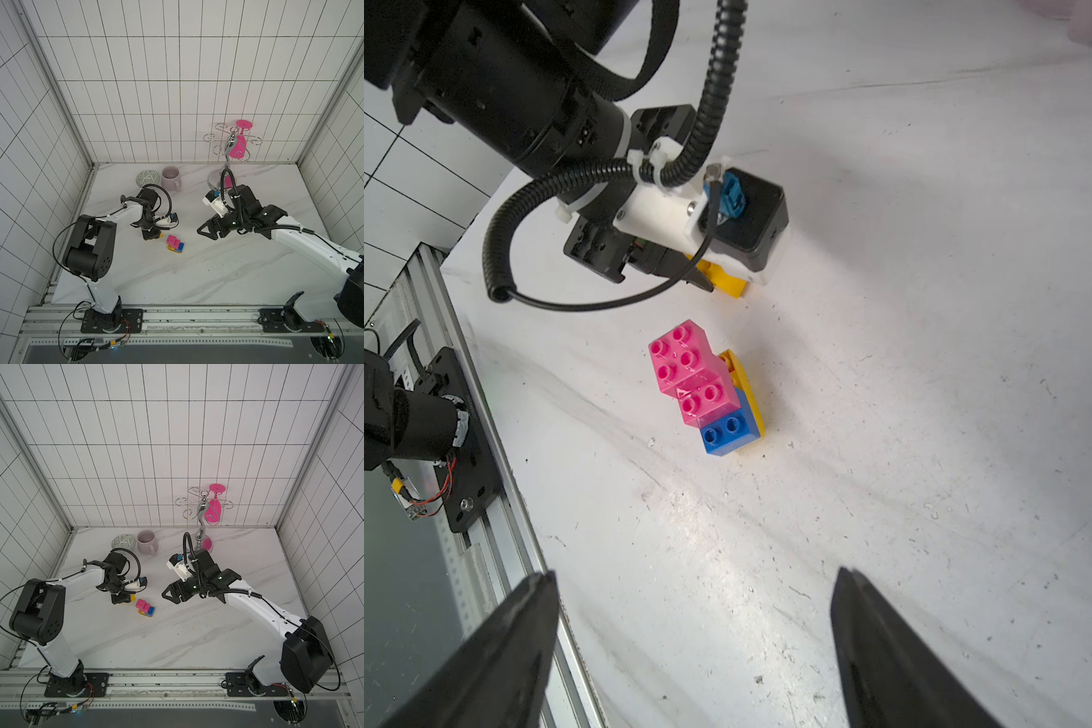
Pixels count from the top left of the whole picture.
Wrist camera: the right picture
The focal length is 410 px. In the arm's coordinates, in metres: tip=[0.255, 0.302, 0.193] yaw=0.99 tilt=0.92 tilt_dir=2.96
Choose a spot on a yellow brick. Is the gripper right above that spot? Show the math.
Yellow brick: pixel (752, 404)
Where the gripper would land: (830, 554)
Gap right in the picture ≈ -0.040 m
Gap up in the picture ≈ 0.088 m
Picture right, in the arm's axes = (cos(yaw), sin(yaw)) = (cos(0.99), sin(0.99)) = (0.549, 0.836)
Picture up, in the arm's axes = (-sin(yaw), cos(yaw)) = (-0.836, 0.549)
Move = gap right · picture right + gap up · picture up = -0.040 · (0.549, 0.836) + 0.088 · (-0.836, 0.549) = (-0.096, 0.015) m
Target = tip + move = (0.255, 0.302) + (-0.096, 0.015) = (0.159, 0.317) m
Length of the move = √((-0.096)² + 0.015²) = 0.097 m
Lined up (within 0.02 m)? 0.097 ≥ 0.02, so no
